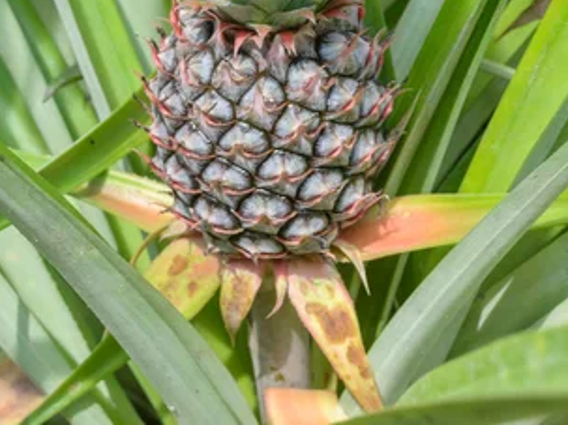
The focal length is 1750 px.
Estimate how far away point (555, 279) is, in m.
0.857
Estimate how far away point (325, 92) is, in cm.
81.5
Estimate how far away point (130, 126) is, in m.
0.876
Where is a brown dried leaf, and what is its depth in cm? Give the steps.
Pixel: (334, 326)
Edge pixels: (300, 259), (375, 410)
Apparent size = √((375 − 300)² + (410 − 259)²) = 169 px
Physical size ≈ 8.1 cm
Depth = focal length × physical size / apparent size = 1750 × 8.1 / 169 = 83.9 cm
